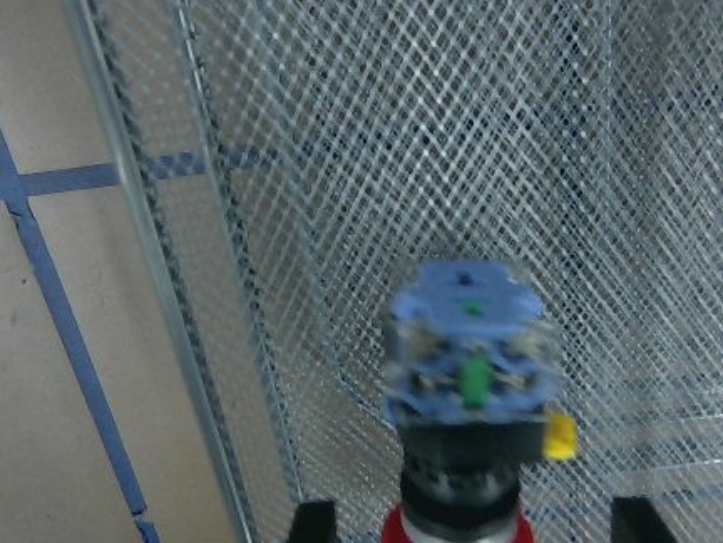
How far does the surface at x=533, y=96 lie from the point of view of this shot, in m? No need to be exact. 0.29 m
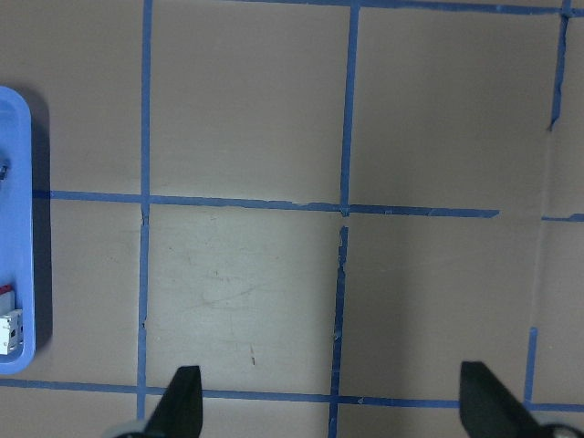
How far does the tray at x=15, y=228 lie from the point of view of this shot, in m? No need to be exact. 0.51 m
